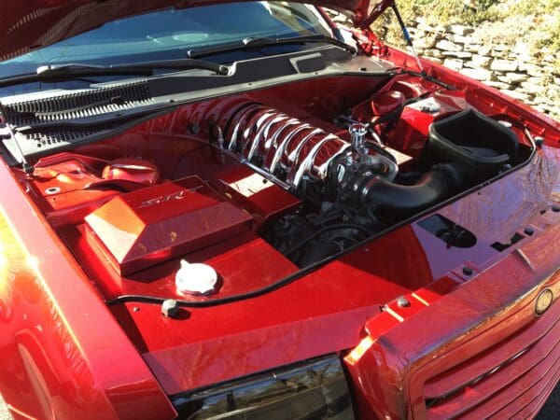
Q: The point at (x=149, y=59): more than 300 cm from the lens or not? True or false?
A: False.
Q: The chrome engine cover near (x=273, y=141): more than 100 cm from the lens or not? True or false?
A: True.
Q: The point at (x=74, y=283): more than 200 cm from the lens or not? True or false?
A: False.
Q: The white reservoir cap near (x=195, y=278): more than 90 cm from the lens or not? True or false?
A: True.
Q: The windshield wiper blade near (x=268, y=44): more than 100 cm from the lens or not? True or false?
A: True.
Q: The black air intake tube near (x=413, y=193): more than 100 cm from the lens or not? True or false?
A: True.
